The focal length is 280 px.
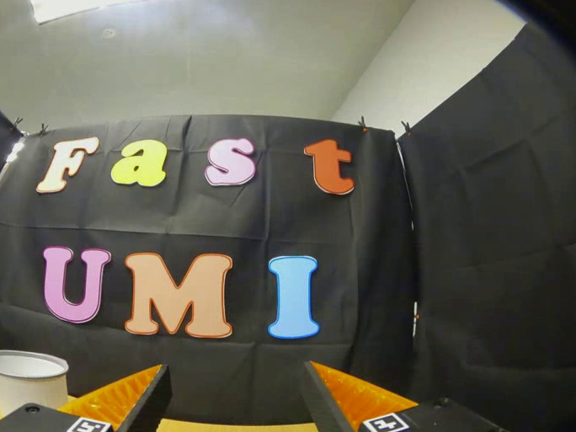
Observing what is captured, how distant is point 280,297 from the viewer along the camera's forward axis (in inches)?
28.97

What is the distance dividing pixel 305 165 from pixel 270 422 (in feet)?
3.198

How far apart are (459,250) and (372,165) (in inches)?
19.72

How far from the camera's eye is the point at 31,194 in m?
0.694

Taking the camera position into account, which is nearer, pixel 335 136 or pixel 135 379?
pixel 135 379

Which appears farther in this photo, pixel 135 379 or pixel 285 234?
pixel 285 234

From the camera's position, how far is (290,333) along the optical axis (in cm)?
69.3

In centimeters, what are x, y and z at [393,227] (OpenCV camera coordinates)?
(39.2, 4.0, 94.2)

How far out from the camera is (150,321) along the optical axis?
614mm

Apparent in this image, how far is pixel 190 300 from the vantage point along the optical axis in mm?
671

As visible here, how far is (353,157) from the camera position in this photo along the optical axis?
3.524 feet

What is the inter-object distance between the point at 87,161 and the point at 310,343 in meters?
1.088

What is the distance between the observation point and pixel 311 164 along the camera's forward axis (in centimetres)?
99.1

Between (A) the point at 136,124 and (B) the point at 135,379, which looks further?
(A) the point at 136,124

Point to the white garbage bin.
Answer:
(24,377)

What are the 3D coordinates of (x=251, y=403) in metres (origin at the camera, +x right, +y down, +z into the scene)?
(-0.076, 0.589, 0.576)

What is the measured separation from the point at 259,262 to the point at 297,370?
1.252 feet

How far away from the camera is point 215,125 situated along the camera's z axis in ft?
3.339
